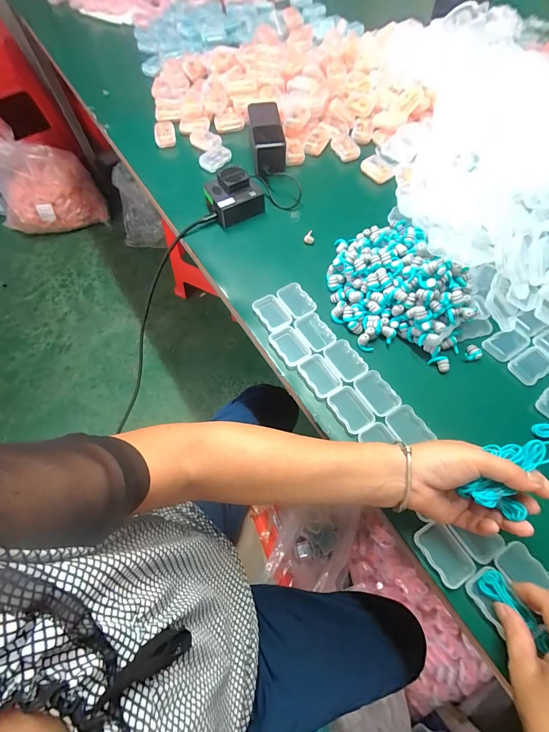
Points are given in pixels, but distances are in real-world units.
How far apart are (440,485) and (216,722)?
0.902ft

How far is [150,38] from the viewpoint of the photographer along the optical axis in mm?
782

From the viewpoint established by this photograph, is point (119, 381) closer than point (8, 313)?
Yes

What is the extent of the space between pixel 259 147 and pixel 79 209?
1413 mm

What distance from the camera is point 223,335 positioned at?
1.290 metres

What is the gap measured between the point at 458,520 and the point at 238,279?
15.84 inches

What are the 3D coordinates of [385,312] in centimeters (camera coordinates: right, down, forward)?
(14.2, -6.6, 41.7)

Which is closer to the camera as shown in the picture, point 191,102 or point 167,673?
point 167,673

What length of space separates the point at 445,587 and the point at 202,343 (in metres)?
1.121

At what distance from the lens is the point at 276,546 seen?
516 mm

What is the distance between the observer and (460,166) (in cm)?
52.7

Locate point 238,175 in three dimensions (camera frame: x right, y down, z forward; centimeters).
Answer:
(-5.8, -28.7, 50.4)

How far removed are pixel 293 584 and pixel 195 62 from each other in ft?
3.376

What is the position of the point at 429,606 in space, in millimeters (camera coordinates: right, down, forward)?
(385, 603, 750)

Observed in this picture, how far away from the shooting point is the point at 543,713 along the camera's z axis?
0.206 m

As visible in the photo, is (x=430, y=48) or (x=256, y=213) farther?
(x=430, y=48)

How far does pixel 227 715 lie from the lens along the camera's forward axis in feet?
0.864

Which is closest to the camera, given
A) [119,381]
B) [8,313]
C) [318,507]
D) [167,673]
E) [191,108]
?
[167,673]

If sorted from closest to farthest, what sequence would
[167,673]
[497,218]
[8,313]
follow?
[167,673] → [497,218] → [8,313]

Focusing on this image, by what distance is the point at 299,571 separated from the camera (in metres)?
0.524

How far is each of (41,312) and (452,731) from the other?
1.928m

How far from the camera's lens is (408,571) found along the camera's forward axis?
0.772m

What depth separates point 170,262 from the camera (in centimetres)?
132.6
